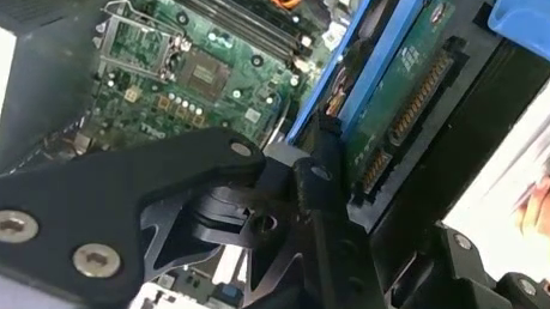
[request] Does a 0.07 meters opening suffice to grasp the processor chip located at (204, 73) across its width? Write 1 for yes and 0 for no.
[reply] 1
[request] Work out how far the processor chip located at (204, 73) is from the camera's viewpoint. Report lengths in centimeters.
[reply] 44.8
